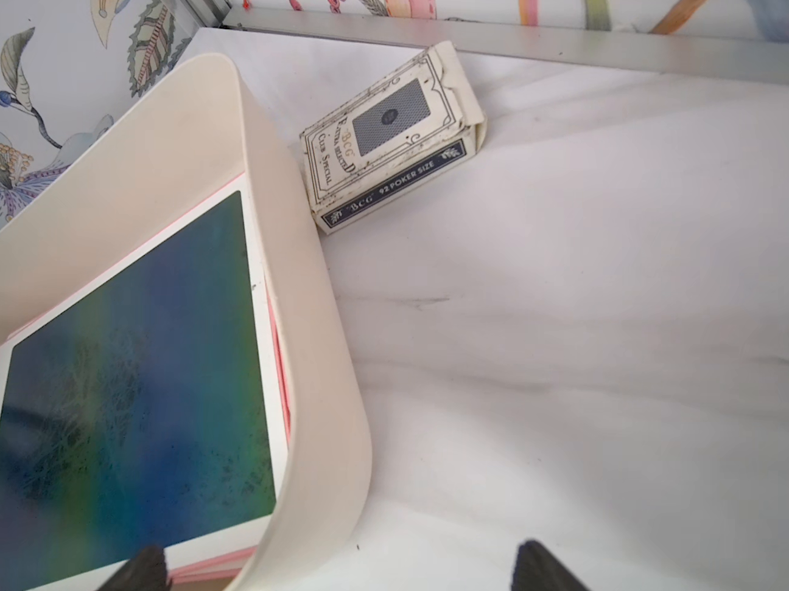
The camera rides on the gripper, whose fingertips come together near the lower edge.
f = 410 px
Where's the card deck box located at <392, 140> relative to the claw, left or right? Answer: Right.
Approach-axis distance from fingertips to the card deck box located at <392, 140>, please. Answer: Roughly 0.176 meters.
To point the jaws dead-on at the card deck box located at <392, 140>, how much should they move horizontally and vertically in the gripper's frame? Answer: 0.028 meters to the right and 0.082 meters up.
